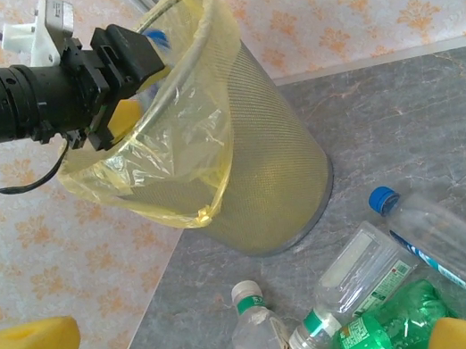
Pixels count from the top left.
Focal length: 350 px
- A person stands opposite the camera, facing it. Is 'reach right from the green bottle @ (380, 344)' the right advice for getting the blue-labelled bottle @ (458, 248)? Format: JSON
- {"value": "no"}
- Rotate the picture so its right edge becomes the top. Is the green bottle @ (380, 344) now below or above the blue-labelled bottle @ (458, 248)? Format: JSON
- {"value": "below"}
